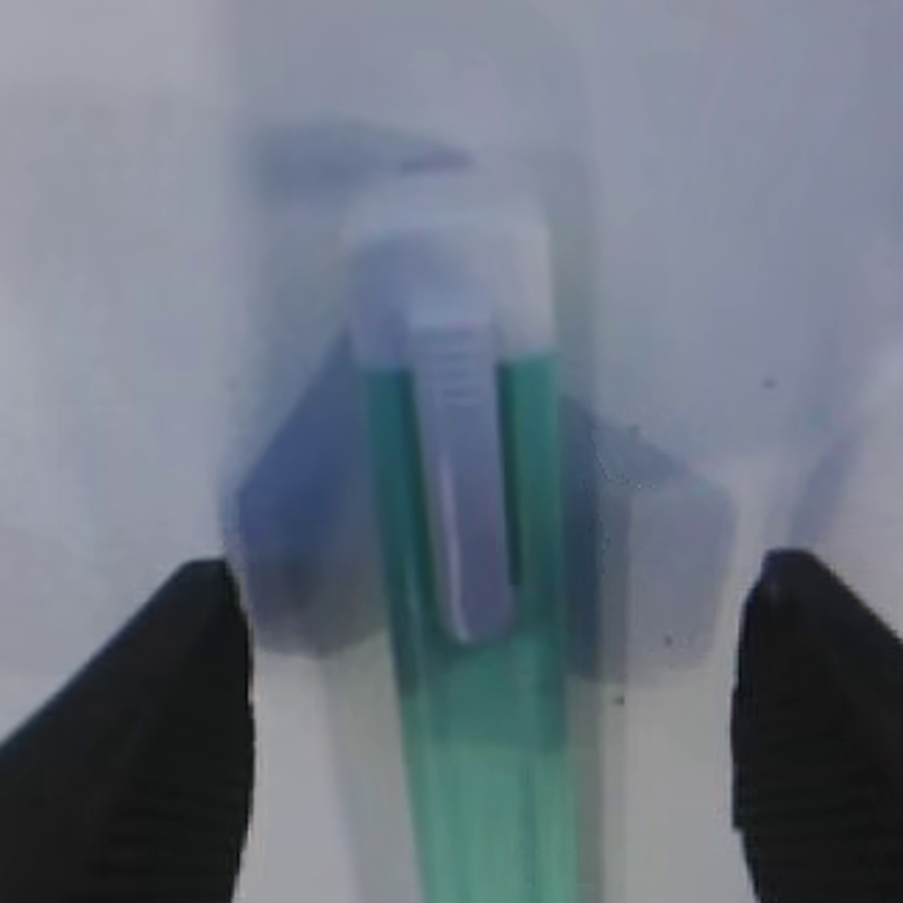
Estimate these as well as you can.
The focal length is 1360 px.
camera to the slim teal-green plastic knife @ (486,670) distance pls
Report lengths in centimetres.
11.6 cm

